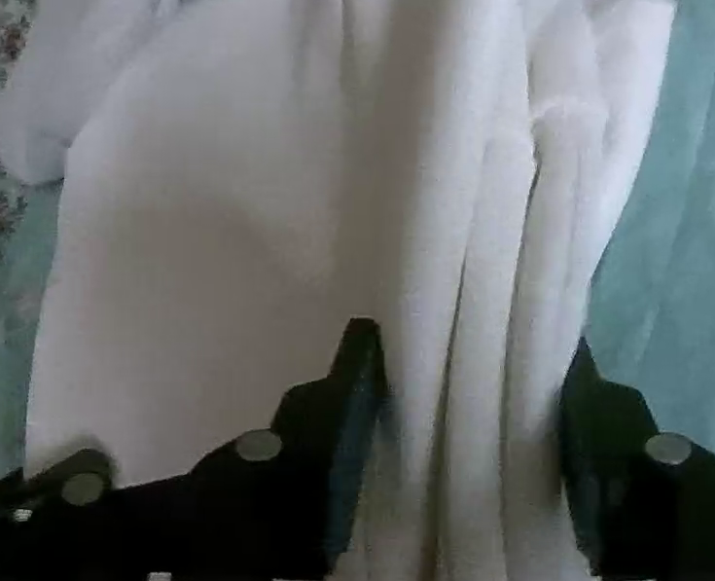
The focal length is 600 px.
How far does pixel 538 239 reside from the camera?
0.112 meters

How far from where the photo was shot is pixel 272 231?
17.2 cm

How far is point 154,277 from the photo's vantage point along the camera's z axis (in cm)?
20.3

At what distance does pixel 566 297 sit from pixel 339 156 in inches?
2.99

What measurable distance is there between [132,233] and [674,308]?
182 mm

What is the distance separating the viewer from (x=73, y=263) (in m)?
0.230

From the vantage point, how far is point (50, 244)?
57.7 cm

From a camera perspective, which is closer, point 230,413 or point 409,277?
point 409,277

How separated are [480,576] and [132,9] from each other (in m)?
0.530

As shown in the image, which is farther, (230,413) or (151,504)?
(230,413)

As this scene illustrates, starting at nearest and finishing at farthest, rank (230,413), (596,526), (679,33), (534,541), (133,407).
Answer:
(596,526) < (534,541) < (679,33) < (230,413) < (133,407)

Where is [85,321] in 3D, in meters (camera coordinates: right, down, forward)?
(-0.108, 0.016, 0.220)

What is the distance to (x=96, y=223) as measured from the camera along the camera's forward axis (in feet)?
0.744

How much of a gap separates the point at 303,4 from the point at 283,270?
3.27 inches

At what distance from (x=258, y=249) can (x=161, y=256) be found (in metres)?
0.048

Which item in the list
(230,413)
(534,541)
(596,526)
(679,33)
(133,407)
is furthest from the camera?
(133,407)

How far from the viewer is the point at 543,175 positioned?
116 millimetres

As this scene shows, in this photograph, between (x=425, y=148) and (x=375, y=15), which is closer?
(x=425, y=148)

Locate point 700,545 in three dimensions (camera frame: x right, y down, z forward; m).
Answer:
(0.040, 0.034, 0.061)

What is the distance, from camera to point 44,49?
59.7 cm

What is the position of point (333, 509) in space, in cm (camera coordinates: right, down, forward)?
(-0.4, 3.2, 8.3)

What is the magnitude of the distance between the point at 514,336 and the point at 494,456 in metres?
0.023

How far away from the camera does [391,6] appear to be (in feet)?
0.476
